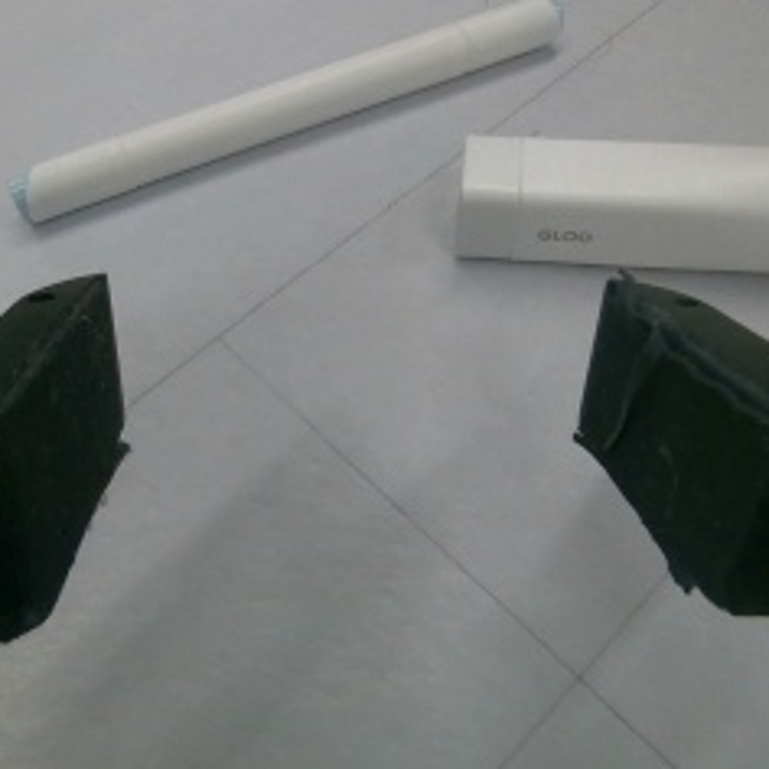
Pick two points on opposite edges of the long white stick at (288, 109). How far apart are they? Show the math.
Physical size ~ 1.3 cm
Opposite edges: (279, 82), (296, 132)
Size in the image = sqrt((296 - 279)**2 + (132 - 82)**2) = 53 px
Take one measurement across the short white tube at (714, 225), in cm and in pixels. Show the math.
Physical size ~ 2.4 cm
Opposite edges: (713, 270), (716, 146)
Size in the image = sqrt((716 - 713)**2 + (270 - 146)**2) = 124 px
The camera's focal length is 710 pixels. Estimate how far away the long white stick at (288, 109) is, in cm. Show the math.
Distance from the camera = focal length * physical size / size in the image = 710 * 1.3 / 53 = 17.4 cm
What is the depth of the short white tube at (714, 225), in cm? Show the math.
Distance from the camera = focal length * physical size / size in the image = 710 * 2.4 / 124 = 13.7 cm
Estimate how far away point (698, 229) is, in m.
0.136
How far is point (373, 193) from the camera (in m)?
0.168
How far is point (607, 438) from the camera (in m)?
0.102
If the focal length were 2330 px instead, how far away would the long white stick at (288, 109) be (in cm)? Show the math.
Distance from the camera = focal length * physical size / size in the image = 2330 * 1.3 / 53 = 57.2 cm
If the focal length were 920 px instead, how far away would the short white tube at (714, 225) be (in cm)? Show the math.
Distance from the camera = focal length * physical size / size in the image = 920 * 2.4 / 124 = 17.8 cm
